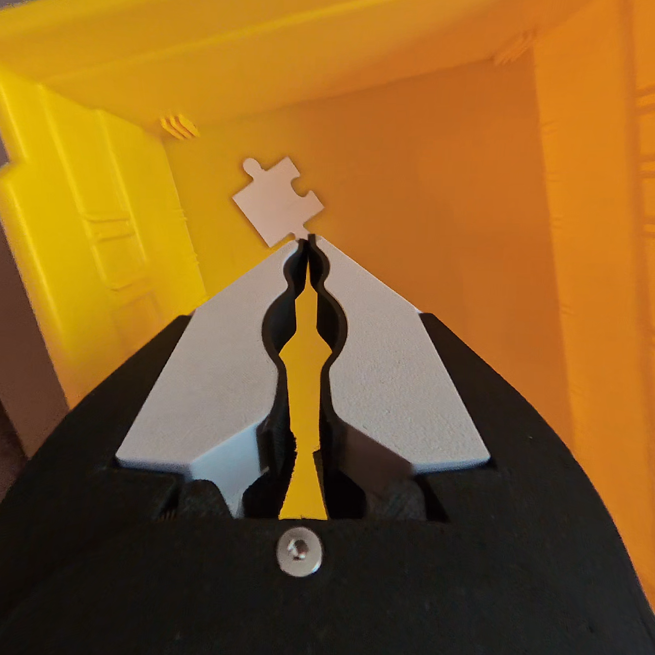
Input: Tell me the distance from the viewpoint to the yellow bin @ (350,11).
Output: Roughly 10.8 cm
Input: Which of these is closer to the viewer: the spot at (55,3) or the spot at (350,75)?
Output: The spot at (55,3)
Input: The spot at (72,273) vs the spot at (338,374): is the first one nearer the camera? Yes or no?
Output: No
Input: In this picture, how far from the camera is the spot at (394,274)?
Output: Roughly 20.6 cm
